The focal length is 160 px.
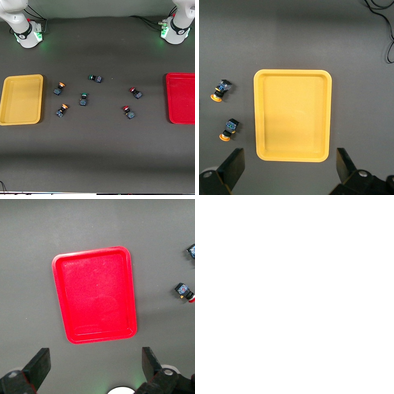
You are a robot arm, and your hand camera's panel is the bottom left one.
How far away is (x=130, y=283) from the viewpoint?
0.539 metres

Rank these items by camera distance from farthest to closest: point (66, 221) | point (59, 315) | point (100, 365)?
point (100, 365), point (59, 315), point (66, 221)

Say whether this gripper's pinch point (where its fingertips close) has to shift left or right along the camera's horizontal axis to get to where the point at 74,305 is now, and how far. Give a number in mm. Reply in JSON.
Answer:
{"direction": "left", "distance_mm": 84}

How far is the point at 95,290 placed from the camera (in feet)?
1.882

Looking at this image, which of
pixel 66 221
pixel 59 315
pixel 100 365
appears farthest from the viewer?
pixel 100 365

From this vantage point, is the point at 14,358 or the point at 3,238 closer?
the point at 3,238

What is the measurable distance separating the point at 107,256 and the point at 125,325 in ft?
0.866

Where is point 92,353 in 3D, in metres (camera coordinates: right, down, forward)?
(-0.018, 0.231, 0.636)

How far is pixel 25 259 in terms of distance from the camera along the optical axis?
56.3 cm

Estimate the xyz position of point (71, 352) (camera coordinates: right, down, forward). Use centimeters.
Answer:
(-10.4, 22.8, 64.0)

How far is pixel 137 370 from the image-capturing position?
2.113 ft

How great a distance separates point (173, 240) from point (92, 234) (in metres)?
0.276

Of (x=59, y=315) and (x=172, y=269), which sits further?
(x=59, y=315)

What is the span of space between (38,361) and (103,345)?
52.3cm

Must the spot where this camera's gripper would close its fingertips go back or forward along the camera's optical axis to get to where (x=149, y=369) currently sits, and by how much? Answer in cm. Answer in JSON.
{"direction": "back", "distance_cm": 4.3}

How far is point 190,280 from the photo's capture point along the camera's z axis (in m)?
0.548

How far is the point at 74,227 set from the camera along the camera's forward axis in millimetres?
531

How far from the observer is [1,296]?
0.600 m

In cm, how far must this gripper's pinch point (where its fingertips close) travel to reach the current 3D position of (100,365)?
53.0

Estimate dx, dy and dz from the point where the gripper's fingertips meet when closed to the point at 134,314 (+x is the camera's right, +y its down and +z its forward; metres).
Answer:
(0.137, 0.002, 0.404)

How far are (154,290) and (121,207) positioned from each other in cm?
30.3

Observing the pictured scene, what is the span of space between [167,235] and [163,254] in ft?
0.205

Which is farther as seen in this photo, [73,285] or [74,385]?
[74,385]

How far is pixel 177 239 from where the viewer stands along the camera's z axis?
1.705 ft

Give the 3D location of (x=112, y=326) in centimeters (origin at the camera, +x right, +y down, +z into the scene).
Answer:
(5.7, 11.3, 60.1)

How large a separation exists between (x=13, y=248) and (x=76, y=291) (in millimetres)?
259

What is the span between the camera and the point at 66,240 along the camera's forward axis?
21.31 inches
